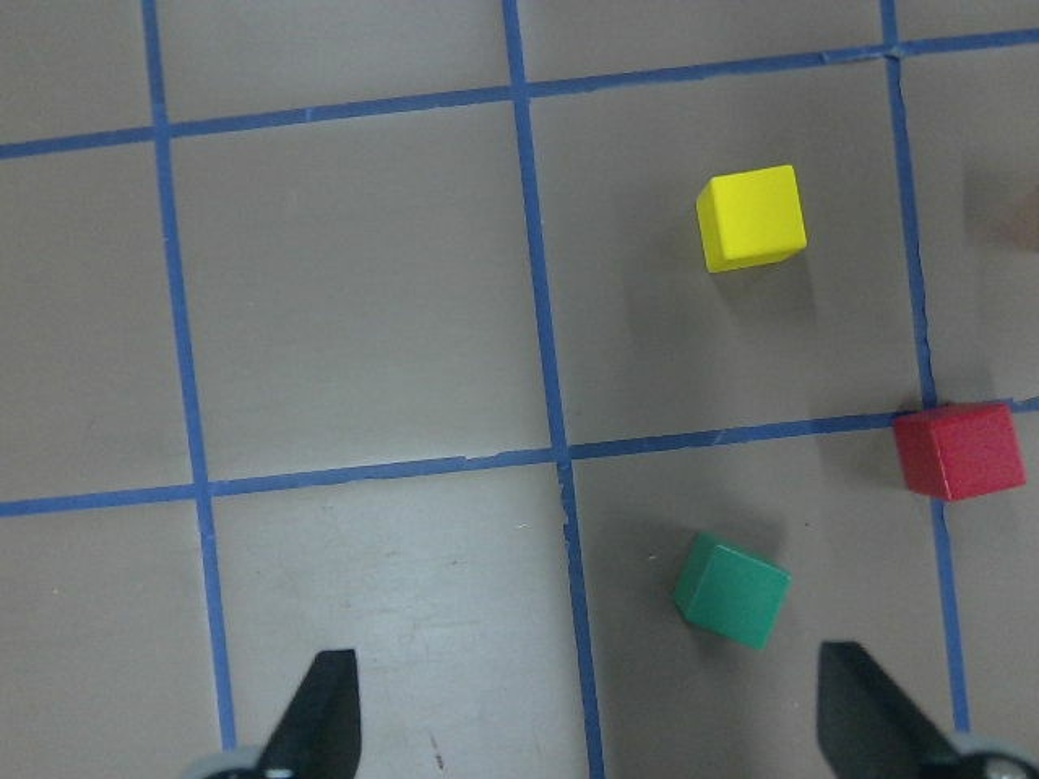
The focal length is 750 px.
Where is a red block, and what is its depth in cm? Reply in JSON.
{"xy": [958, 450], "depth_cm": 44.0}
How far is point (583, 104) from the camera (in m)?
0.492
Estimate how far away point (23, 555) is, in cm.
49.8
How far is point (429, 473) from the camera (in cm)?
49.5
